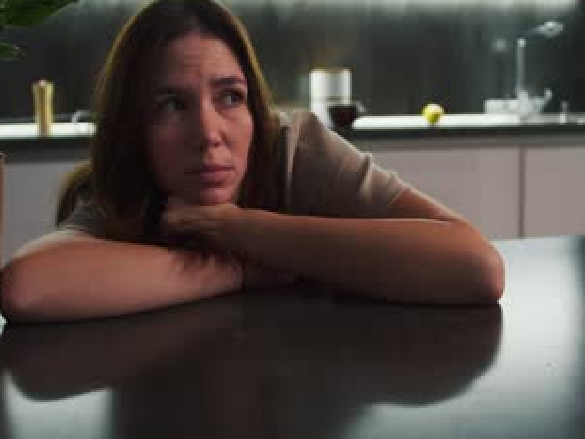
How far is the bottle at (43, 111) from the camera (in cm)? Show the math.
Opposite edges: (43, 79), (43, 137)
Physical span ≈ 20.8 cm
Apparent span = 137 - 79 = 58 px
Focal length ≈ 700 px
Depth = focal length * physical span / apparent span = 700 * 20.8 / 58 = 251.0 cm
